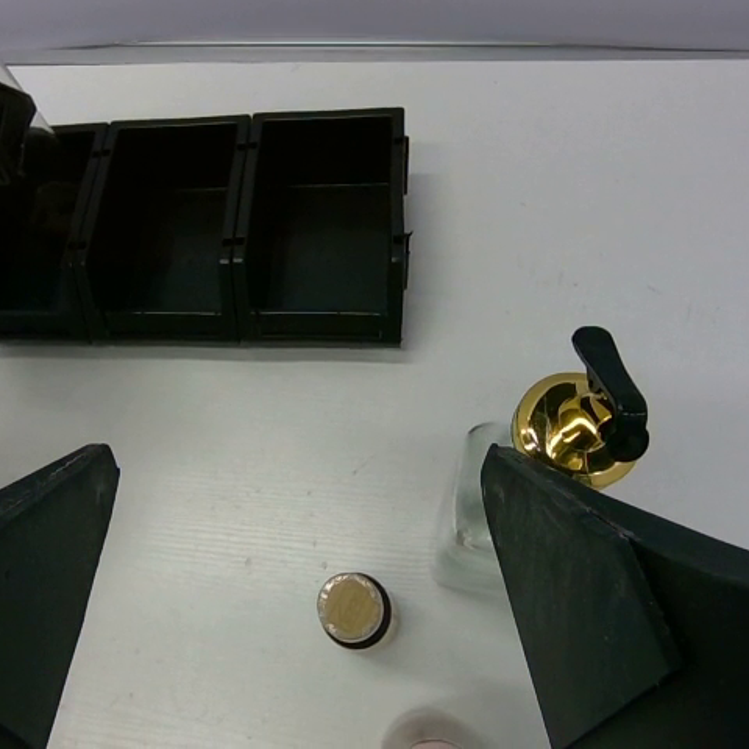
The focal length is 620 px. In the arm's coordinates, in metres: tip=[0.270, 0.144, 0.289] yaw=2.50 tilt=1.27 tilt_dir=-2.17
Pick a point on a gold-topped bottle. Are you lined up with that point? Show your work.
Gold-topped bottle: pixel (578, 422)
Spot straight below the gripper: (361, 575)
Offset right in the picture ~ 0.072 m
Offset up in the picture ~ 0.012 m
Picture right, in the arm's axes = (cos(yaw), sin(yaw)) = (cos(2.50), sin(2.50)) = (-0.801, 0.598)
Picture up, in the arm's axes = (-sin(yaw), cos(yaw)) = (-0.598, -0.801)
Move = offset right * picture right + offset up * picture up = 0.072 * (-0.801, 0.598) + 0.012 * (-0.598, -0.801) = (-0.065, 0.033) m
Target = tip + move = (0.270, 0.144) + (-0.065, 0.033) = (0.205, 0.177) m
Length of the move = sqrt((-0.065)**2 + 0.033**2) = 0.073 m
Lined up (within 0.02 m)? 0.073 >= 0.02, so no
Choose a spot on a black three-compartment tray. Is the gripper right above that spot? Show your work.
Black three-compartment tray: pixel (169, 225)
Spot straight below the gripper: (361, 575)
Offset right in the picture ~ -0.160 m
Offset up in the picture ~ 0.301 m
Picture right, in the arm's axes = (cos(yaw), sin(yaw)) = (cos(2.50), sin(2.50)) = (-0.801, 0.598)
Picture up, in the arm's axes = (-sin(yaw), cos(yaw)) = (-0.598, -0.801)
Move = offset right * picture right + offset up * picture up = -0.160 * (-0.801, 0.598) + 0.301 * (-0.598, -0.801) = (-0.052, -0.337) m
Target = tip + move = (0.270, 0.144) + (-0.052, -0.337) = (0.218, -0.193) m
Length of the move = sqrt((-0.052)**2 + (-0.337)**2) = 0.341 m
Lined up (within 0.02 m)? 0.341 >= 0.02, so no
